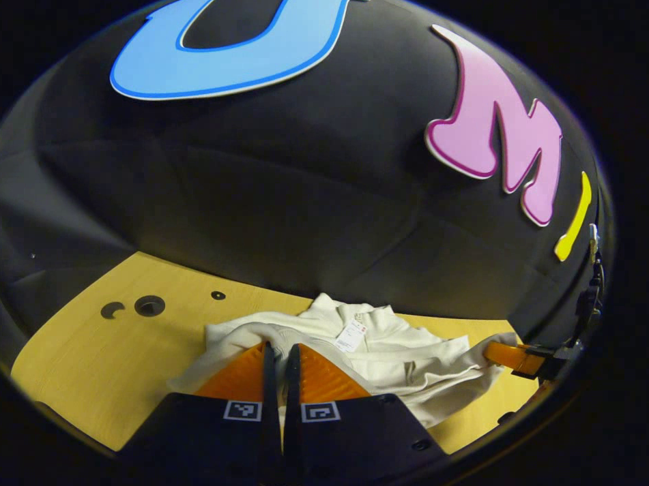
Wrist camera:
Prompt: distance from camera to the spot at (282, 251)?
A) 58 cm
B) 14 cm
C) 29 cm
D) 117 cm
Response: C

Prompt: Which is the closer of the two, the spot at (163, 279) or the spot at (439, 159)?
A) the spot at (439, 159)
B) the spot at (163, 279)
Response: A

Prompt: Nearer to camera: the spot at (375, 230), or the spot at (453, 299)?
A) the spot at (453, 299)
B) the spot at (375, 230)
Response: B

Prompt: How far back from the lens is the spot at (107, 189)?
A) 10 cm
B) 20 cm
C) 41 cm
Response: B

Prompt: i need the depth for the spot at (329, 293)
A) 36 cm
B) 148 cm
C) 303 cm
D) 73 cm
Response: A

